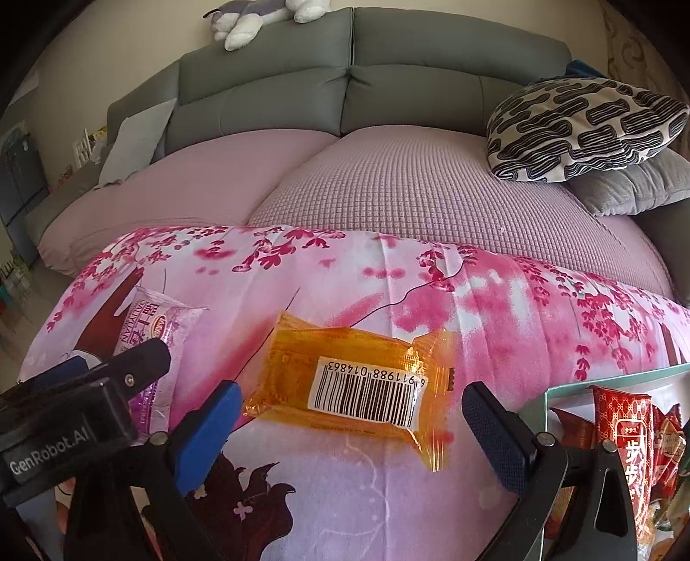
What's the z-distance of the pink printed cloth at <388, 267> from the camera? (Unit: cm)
About 20.5 centimetres
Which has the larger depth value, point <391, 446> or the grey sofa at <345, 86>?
The grey sofa at <345, 86>
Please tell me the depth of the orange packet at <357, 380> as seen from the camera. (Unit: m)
About 0.107 metres
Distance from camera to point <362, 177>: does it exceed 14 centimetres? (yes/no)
Yes
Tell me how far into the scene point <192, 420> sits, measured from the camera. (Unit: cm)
About 7.3 centimetres
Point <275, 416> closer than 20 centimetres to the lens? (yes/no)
Yes
